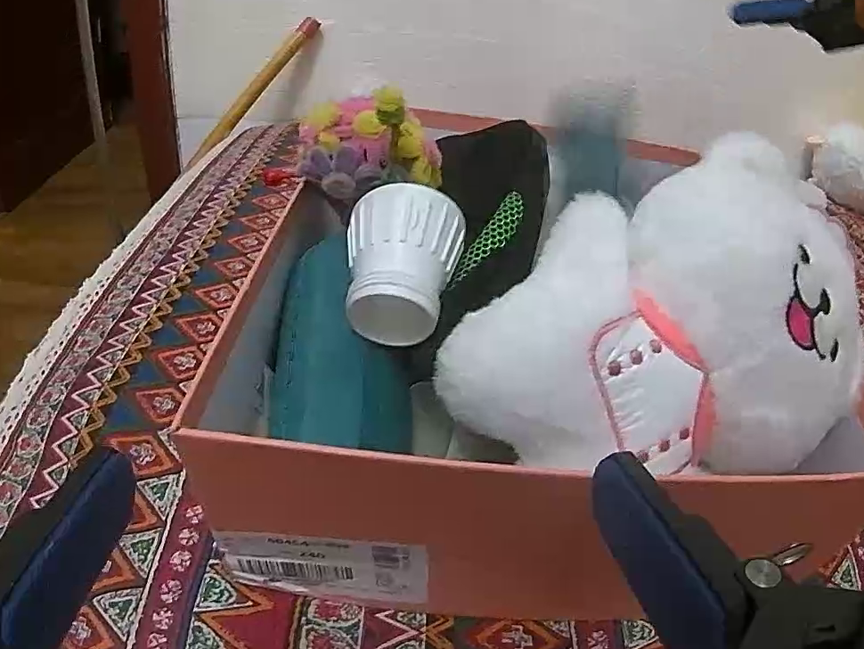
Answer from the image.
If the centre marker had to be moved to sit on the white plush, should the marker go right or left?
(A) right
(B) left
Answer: A
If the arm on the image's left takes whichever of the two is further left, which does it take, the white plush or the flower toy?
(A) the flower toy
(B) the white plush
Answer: A
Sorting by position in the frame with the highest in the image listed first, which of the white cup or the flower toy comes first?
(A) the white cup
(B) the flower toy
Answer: B
